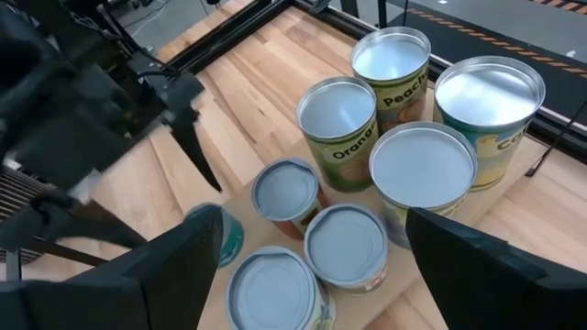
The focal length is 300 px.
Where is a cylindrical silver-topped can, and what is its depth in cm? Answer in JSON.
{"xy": [423, 160], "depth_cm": 20.7}
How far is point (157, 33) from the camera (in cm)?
262.3
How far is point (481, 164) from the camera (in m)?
0.237
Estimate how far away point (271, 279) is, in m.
0.214
